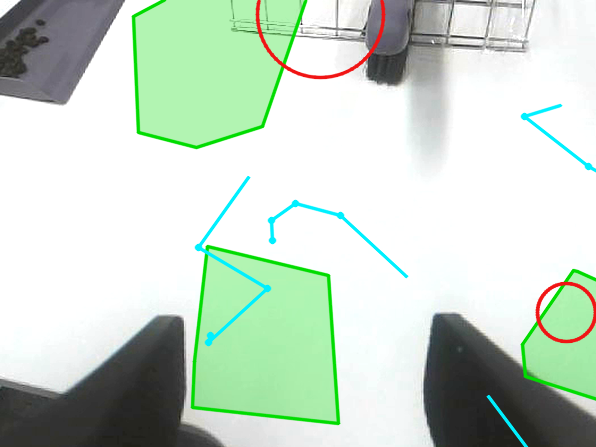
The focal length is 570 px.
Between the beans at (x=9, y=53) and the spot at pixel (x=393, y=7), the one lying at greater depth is the beans at (x=9, y=53).
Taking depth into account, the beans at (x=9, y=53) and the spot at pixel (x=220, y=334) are 0.399 metres apart.
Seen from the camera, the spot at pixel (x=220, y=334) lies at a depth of 0.376 metres.
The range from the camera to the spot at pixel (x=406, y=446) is 0.328 metres.
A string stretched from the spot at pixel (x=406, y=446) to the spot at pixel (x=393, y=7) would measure 0.271 metres.
